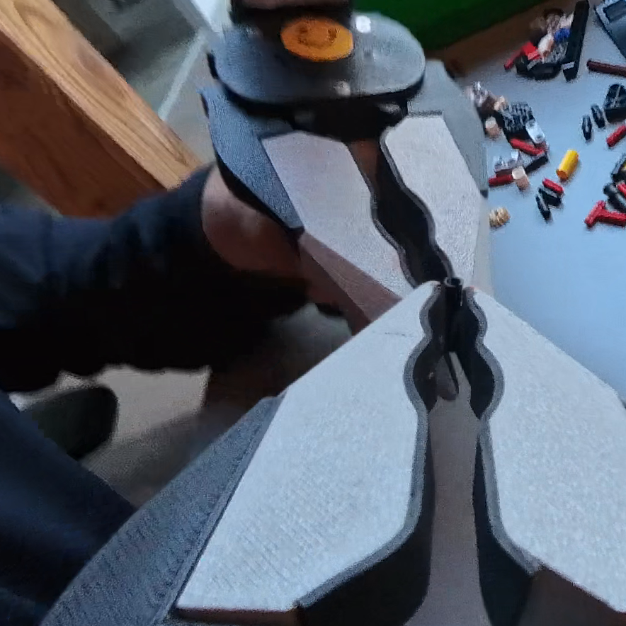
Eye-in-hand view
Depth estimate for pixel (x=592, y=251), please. 25.8 cm
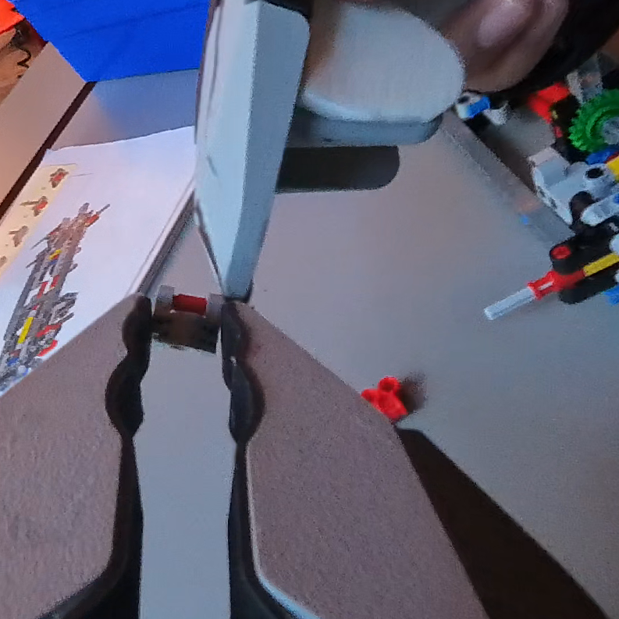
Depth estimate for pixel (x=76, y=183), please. 45.9 cm
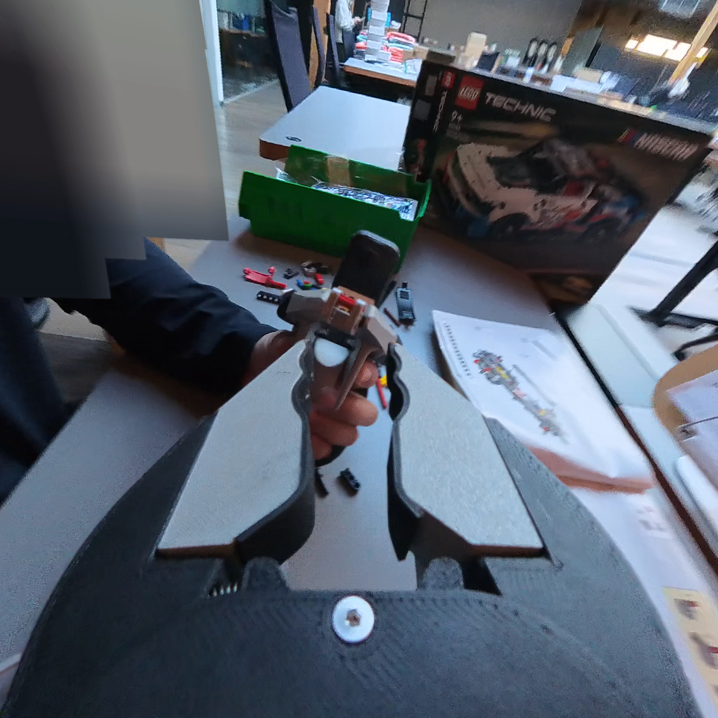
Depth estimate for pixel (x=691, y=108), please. 447.8 cm
